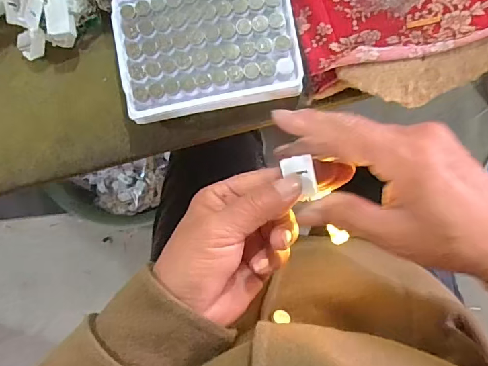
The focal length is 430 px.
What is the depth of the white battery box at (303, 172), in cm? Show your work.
Edge pixels: (298, 155), (306, 199)
Real size ≈ 2.7 cm
Apparent size = √((306 - 298)² + (199 - 155)²) = 45 px
Distance from the camera = focal length × real size / apparent size = 430 × 2.7 / 45 = 25.8 cm
